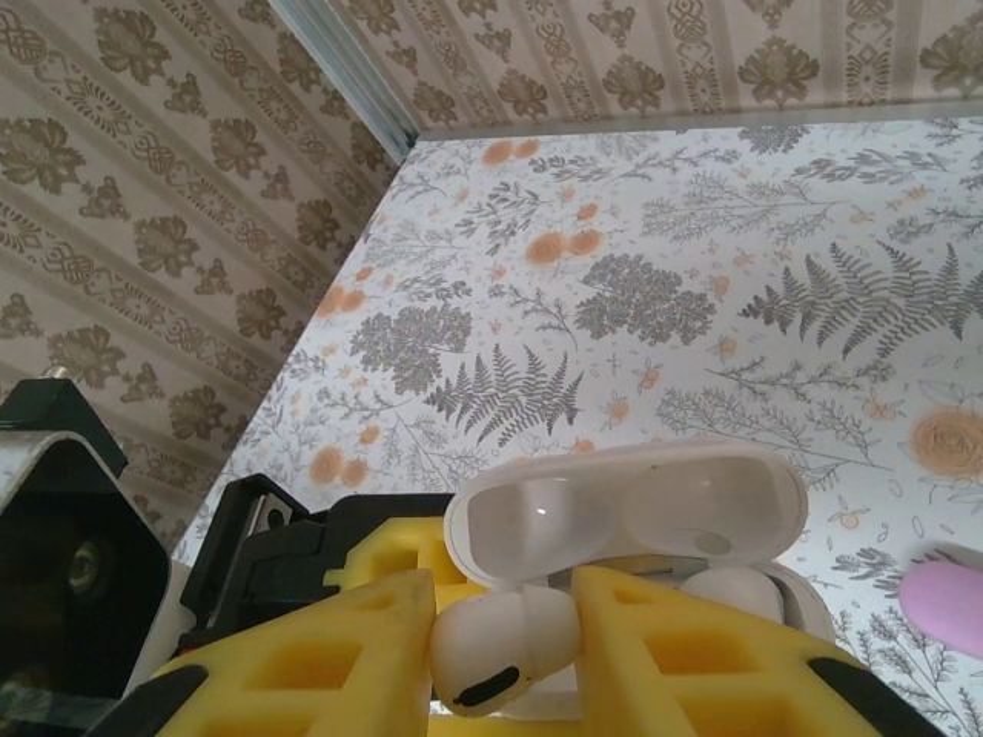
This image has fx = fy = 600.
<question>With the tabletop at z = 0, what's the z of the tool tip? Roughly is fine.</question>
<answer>The tips are 33 cm up.</answer>
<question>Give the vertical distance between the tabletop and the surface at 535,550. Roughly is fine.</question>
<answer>Its height is 33 cm.</answer>
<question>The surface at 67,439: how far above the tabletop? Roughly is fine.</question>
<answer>It's 38 cm up.</answer>
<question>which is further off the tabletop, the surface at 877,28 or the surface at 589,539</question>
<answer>It's the surface at 589,539.</answer>
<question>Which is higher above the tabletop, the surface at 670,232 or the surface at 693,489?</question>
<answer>It's the surface at 693,489.</answer>
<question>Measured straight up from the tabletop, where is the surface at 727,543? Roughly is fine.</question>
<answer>Its height is 32 cm.</answer>
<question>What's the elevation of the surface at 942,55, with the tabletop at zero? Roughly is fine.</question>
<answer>It's 2 cm up.</answer>
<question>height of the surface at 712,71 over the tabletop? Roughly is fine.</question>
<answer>Its height is 3 cm.</answer>
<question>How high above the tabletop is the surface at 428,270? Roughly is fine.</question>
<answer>Its height is 0 cm.</answer>
